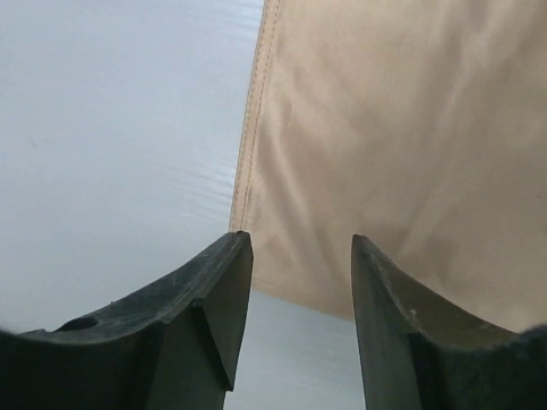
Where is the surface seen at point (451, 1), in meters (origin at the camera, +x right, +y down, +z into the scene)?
(0.074, -0.085, 0.175)

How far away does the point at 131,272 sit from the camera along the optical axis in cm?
24.7

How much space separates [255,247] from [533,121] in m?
0.139

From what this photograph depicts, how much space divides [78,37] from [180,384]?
20.5cm

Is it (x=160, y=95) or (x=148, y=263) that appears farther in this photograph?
(x=148, y=263)

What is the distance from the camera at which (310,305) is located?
0.223 metres

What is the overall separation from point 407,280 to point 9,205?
24.2cm

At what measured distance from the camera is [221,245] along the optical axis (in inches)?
5.04

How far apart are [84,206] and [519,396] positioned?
9.71 inches

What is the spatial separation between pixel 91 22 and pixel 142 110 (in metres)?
0.050

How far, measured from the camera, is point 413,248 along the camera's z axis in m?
0.202

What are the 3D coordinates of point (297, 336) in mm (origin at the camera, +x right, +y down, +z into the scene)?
(12, 68, 229)

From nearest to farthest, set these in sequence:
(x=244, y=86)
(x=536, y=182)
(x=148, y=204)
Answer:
(x=536, y=182)
(x=244, y=86)
(x=148, y=204)

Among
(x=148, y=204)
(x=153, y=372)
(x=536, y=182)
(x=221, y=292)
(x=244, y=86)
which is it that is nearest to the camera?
(x=153, y=372)

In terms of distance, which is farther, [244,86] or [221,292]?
[244,86]

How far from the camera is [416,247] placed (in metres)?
0.202

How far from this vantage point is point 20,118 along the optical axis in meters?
0.246

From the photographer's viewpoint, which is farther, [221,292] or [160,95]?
[160,95]

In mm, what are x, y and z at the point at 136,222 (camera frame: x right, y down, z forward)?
(-71, 9, 239)

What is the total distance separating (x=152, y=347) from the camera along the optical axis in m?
0.063

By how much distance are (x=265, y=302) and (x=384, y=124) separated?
0.353 feet

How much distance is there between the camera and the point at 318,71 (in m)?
0.197

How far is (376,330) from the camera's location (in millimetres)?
74
